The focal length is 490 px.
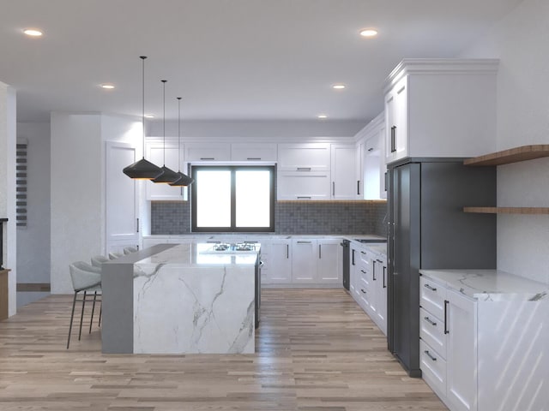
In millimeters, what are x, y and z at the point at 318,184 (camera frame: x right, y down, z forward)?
(745, -354, 8203)

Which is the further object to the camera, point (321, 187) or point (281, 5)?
point (321, 187)

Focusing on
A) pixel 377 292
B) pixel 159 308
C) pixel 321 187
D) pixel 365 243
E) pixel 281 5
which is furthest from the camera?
pixel 321 187

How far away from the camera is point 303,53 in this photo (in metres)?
4.56

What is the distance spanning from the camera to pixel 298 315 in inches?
240

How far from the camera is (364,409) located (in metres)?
3.27

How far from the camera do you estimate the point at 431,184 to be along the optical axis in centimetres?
378

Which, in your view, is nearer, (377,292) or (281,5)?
(281,5)

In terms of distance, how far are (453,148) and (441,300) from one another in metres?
1.22

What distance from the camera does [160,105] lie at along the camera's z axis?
6953mm

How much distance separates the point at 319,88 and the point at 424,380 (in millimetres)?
3539

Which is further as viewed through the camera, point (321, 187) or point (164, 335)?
point (321, 187)

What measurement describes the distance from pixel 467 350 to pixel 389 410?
2.42 ft

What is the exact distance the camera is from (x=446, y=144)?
3.81 m

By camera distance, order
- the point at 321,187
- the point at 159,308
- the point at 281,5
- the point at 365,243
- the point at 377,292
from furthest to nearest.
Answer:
1. the point at 321,187
2. the point at 365,243
3. the point at 377,292
4. the point at 159,308
5. the point at 281,5

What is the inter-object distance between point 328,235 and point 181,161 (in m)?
2.80

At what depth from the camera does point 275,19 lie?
3736 mm

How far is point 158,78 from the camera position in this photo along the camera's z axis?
5.44 meters

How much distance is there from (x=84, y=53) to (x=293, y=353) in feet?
11.3

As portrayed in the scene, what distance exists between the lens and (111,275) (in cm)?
452

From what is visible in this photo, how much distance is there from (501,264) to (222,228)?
557 centimetres

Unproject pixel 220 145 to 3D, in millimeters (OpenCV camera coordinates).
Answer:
(-898, -998, 8148)

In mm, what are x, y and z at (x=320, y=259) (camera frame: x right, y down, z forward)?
(753, 894, 7984)
